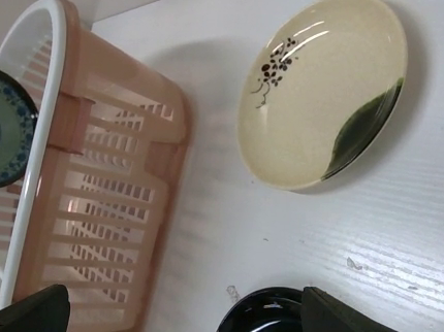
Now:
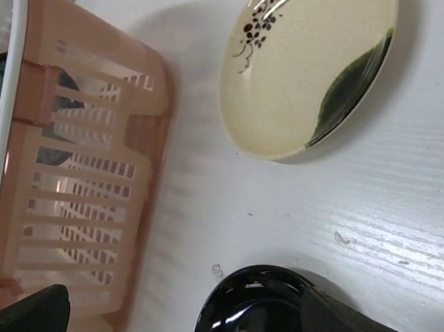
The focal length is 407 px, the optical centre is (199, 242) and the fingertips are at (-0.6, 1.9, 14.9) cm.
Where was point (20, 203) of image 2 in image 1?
[48, 222]
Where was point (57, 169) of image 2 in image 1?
[72, 190]
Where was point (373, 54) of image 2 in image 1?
[384, 99]
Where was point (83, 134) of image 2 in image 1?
[101, 158]
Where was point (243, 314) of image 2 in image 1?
out of view
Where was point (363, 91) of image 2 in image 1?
[376, 131]
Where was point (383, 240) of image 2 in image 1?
[393, 267]
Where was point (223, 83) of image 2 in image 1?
[241, 116]
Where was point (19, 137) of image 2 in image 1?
[51, 162]
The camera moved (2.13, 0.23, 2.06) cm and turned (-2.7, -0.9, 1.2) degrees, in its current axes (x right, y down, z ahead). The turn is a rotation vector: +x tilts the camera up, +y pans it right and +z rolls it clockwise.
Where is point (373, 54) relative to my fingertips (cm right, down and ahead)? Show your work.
In image 1: (384, 99)
Lens distortion: small
With the camera's turn undone = (384, 99) rotated by (2.7, 0.9, -1.2) degrees = (392, 72)
Parallax in x = 392 - 373 = 19 px
Pixels from centre = 392 - 199 = 193 px
Depth = (focal length * move right - pixels from centre * move ahead) / parallax = (407 * 2.13 - 193 * 2.06) / 19 = (866.91 - 397.58) / 19 = 469.33 / 19 = 24.7 cm
Right of the camera: about 10.7 cm
Down from the camera: about -11.6 cm
From the fingertips = (right, down, depth) - fingertips = (10.7, -11.6, 24.7) - (-0.6, 1.9, 14.9) = (11.3, -13.5, 9.8) cm
Is that point where the fingertips would close? no
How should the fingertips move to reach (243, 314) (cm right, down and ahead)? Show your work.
In image 1: out of view, so can't triangulate
Estimated depth: about 30.2 cm
Right of the camera = (x - centre x) * depth / focal length = (243 - 199) * 30.2 / 407 = 3.3 cm
Down from the camera = (y - centre y) * depth / focal length = (314 - 242) * 30.2 / 407 = 5.3 cm
From the fingertips = (right, down, depth) - fingertips = (3.3, 5.3, 30.2) - (-0.6, 1.9, 14.9) = (3.9, 3.4, 15.3) cm
Is that point where the fingertips would close? no
